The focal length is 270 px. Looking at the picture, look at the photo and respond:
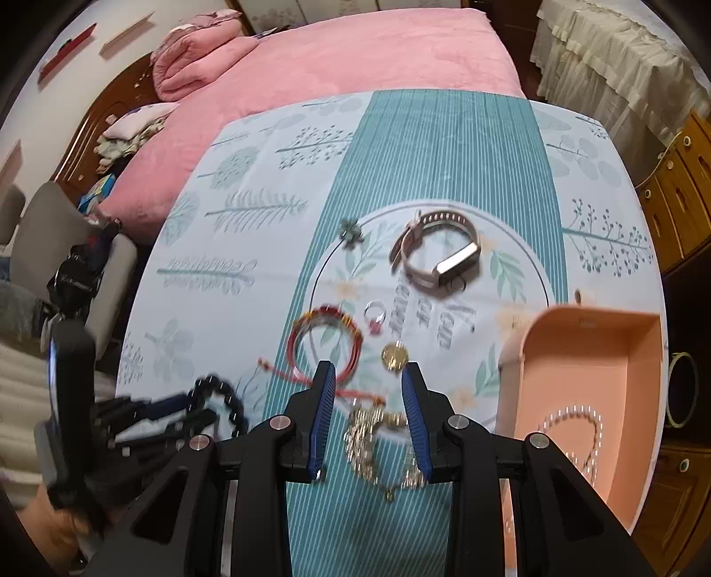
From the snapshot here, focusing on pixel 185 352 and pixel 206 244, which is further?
pixel 206 244

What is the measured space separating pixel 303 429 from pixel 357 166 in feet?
0.864

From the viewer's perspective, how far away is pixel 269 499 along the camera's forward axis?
47mm

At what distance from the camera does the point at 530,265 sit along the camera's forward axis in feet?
0.632

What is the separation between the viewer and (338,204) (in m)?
0.250

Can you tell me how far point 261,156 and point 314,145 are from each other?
7.9cm

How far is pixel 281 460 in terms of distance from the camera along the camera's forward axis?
2.47 inches

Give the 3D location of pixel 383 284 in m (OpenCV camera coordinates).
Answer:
(0.013, -0.015, 0.213)

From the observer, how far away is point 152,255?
300 millimetres

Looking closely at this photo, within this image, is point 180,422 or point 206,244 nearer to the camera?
point 180,422

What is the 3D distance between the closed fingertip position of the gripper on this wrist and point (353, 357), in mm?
67

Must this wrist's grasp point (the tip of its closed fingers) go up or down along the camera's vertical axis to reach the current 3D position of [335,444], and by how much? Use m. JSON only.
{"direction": "down", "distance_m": 0.066}

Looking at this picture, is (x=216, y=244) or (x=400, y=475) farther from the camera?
(x=216, y=244)

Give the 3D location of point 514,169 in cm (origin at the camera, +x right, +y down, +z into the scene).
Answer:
(15.3, -13.8, 22.6)

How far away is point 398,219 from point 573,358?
18.7 cm

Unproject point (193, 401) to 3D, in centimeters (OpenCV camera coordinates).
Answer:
(-16.4, 9.2, 20.7)

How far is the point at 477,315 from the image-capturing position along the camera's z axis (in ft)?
0.623

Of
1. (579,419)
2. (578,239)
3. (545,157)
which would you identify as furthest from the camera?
(545,157)

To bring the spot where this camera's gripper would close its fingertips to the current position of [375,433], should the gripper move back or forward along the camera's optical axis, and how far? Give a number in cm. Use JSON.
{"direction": "forward", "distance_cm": 4.7}

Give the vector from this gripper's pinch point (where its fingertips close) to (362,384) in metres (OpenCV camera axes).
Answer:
(-0.004, 0.021, 0.061)

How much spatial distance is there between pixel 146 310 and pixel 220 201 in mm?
173

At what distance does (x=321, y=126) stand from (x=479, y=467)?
0.385 meters

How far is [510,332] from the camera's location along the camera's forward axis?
0.180m

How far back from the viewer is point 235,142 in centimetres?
34.7

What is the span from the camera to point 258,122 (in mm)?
355

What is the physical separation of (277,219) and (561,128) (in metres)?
0.382

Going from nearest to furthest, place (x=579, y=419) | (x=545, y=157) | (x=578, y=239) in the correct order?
(x=579, y=419)
(x=578, y=239)
(x=545, y=157)
